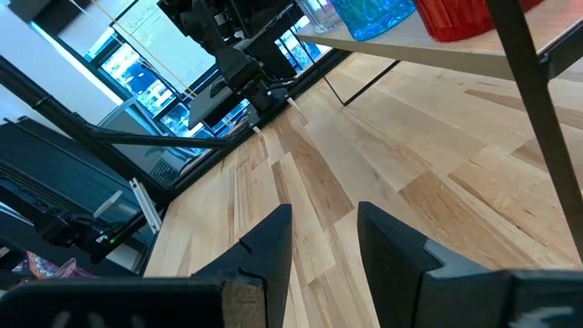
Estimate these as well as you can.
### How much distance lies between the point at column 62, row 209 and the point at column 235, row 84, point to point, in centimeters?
around 57.5 centimeters

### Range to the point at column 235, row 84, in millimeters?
around 662 millimeters

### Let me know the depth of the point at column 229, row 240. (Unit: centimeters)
around 44.6 centimeters

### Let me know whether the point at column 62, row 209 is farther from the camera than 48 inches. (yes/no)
no

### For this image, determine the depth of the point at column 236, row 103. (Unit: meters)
around 1.073 meters

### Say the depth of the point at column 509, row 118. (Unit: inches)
around 10.8 inches

